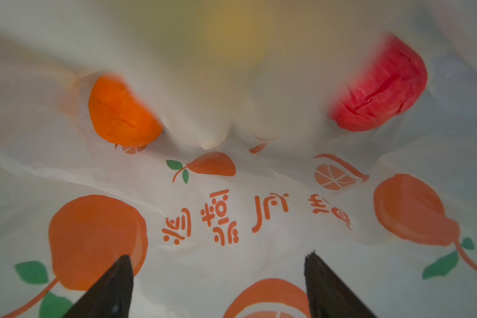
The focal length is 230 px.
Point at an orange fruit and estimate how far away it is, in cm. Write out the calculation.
Pixel: (123, 116)
Opposite edges: (99, 135), (137, 99)
Size in pixels = √((137 - 99)² + (135 - 99)²) = 52 px
Real size ≈ 5.0 cm
Depth = focal length · real size / size in pixels = 230 · 5.0 / 52 = 22.1 cm
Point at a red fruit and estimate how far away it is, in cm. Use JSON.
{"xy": [382, 88], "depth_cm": 17.3}
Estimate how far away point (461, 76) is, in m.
0.202
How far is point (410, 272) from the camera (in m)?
0.208
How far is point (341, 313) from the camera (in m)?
0.067
